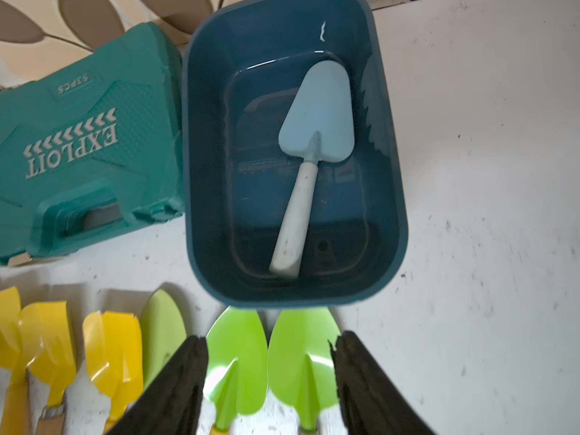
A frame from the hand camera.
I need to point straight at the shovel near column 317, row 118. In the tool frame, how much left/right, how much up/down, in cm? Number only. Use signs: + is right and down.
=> (5, -5)
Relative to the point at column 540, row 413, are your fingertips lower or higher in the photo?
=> higher
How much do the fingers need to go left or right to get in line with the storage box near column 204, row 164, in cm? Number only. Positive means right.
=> -6
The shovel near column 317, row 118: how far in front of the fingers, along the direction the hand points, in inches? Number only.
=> 8
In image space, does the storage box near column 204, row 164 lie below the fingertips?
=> no
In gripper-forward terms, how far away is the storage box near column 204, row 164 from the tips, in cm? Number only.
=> 17
